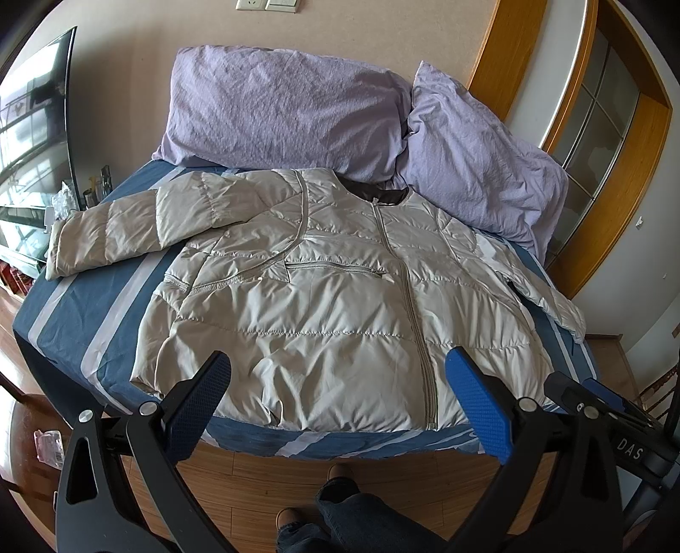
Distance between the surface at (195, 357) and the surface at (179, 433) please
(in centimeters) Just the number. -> 16.7
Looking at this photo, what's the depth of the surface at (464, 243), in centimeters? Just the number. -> 51.9
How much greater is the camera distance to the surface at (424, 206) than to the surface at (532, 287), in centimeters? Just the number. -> 17.1
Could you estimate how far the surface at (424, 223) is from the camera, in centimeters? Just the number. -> 54.1
